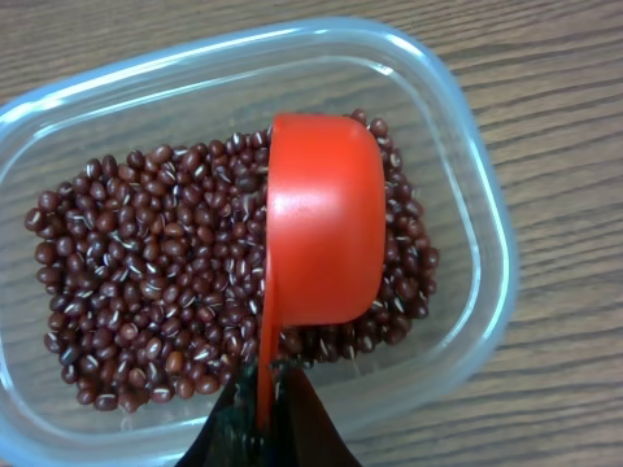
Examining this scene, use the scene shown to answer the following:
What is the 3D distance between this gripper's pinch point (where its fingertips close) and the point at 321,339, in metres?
0.048

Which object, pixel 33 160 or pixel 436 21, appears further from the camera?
pixel 436 21

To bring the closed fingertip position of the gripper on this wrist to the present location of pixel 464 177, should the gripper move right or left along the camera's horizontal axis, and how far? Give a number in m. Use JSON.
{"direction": "right", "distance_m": 0.051}

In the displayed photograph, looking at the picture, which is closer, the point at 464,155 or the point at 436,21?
the point at 464,155

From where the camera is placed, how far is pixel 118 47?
207 mm

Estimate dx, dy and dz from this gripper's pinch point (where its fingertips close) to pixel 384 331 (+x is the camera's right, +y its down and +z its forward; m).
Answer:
(0.032, -0.001, 0.050)

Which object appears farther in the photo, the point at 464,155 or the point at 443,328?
the point at 443,328

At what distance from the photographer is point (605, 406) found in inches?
7.11

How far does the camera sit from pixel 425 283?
0.149 m

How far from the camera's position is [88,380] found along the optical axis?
5.34 inches

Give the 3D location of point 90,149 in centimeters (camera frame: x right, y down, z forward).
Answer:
(-10.6, -4.0, 19.4)

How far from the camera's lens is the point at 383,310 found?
0.147 m

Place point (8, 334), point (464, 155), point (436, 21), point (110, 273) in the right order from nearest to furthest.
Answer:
point (464, 155), point (110, 273), point (8, 334), point (436, 21)

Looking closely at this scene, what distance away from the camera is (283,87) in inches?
8.01

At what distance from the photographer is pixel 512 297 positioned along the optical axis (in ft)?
0.375

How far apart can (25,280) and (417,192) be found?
184 millimetres

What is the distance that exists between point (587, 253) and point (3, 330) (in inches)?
10.30

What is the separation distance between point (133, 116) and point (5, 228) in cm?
8.0

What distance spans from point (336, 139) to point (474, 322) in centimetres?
6.1

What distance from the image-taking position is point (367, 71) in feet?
0.673

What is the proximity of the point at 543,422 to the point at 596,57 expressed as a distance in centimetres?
17.0

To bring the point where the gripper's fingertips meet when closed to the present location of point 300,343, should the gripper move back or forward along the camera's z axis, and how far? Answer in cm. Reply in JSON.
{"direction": "forward", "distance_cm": 4.6}

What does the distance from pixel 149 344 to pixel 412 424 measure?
0.364 ft

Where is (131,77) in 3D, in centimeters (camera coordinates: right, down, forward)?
(-5.5, -4.8, 12.5)

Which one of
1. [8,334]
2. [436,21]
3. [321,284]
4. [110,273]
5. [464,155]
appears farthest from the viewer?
[436,21]

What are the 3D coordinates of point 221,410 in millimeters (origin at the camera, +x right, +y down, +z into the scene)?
(-15, 29, 67)

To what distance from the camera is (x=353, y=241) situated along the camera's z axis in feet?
0.317
